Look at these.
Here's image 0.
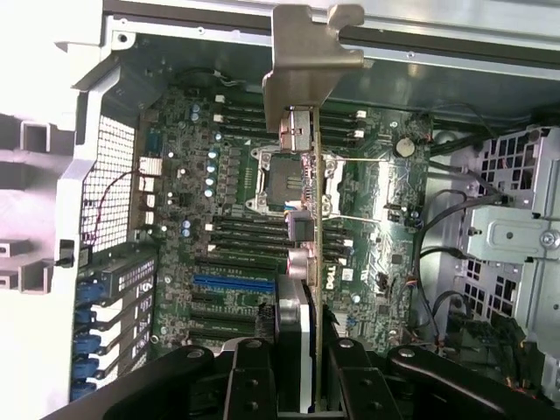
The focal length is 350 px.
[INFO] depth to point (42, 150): 0.361m
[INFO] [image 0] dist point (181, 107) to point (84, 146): 0.150m
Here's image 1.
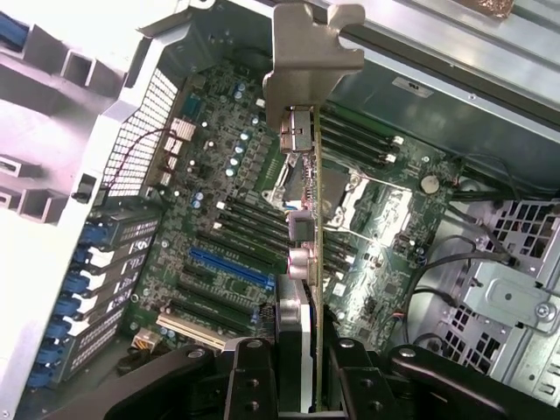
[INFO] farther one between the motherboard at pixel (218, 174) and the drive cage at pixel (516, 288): The motherboard
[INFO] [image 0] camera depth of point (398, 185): 0.374m
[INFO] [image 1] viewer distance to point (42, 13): 0.382m
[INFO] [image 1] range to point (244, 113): 0.371m
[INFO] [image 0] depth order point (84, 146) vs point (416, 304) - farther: Point (416, 304)
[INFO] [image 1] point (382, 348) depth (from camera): 0.387m
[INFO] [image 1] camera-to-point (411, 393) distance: 0.098m
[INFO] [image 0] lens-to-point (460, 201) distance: 0.382m
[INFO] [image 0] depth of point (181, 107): 0.370m
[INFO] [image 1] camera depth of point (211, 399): 0.098m
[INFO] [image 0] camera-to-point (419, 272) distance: 0.375m
